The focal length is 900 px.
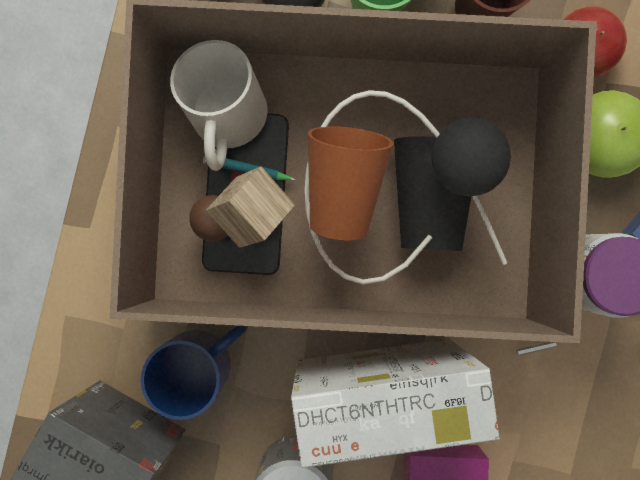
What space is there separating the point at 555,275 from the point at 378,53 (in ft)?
0.882

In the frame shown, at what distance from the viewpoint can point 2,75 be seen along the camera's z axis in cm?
153.3

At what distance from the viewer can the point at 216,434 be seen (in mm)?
898

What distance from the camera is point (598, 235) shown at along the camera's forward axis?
79.2 cm

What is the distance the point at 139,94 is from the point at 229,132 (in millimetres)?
97

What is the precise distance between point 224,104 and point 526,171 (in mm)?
305

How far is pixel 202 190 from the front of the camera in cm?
89.6

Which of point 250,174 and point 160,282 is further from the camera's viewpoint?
point 160,282

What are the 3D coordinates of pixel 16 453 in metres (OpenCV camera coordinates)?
(-0.302, 0.212, 0.898)

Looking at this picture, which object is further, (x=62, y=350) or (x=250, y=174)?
(x=62, y=350)

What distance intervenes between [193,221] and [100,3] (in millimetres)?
849

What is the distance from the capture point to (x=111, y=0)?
5.030 feet

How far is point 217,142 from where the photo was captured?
0.847m

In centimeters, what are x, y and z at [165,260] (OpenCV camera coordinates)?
(-15.3, 2.0, 89.6)

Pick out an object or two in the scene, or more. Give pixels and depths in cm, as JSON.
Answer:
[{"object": "mug", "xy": [188, 372], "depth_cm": 89.5}, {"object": "block", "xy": [250, 207], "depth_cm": 78.0}]

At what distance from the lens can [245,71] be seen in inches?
33.51

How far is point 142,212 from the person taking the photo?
81.2 cm

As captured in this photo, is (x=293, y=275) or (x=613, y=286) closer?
(x=613, y=286)
